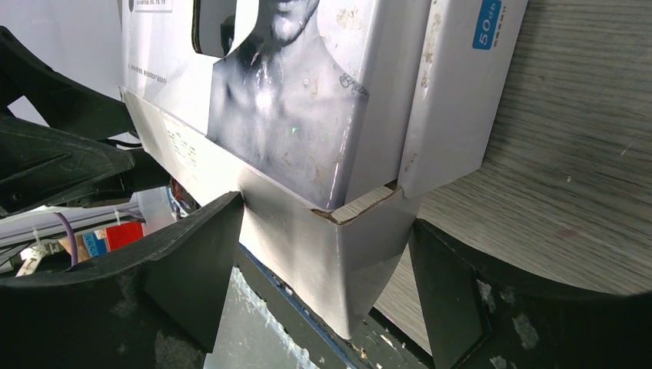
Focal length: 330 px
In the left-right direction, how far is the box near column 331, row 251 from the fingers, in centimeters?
0.4 centimetres right

